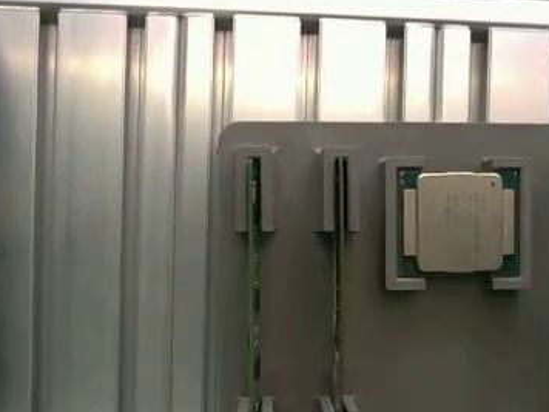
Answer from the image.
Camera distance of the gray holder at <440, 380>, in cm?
Approximately 27.1 cm.

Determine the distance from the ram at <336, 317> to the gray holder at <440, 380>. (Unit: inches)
Approximately 2.3 in.

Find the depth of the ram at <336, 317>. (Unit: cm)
Approximately 26.5 cm.

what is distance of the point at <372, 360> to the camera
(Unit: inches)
Approximately 10.7 in.

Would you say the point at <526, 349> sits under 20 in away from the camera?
Yes.

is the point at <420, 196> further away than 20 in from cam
No.

